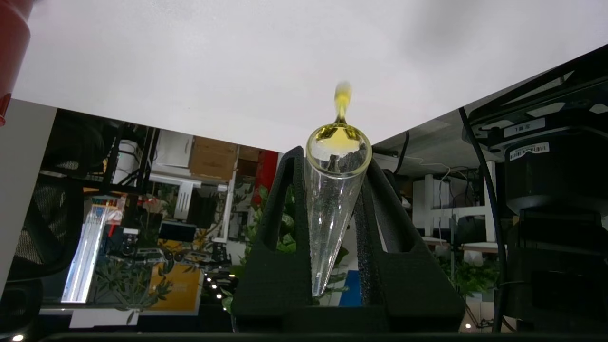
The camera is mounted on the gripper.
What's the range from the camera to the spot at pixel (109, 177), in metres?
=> 1.326 metres
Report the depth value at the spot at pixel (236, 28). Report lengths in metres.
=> 0.220 metres
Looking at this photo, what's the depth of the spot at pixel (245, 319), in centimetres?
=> 6.8 centimetres
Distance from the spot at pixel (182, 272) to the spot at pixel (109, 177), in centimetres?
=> 257.9 centimetres
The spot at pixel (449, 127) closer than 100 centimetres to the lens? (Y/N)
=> N
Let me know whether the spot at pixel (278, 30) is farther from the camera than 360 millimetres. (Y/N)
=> N
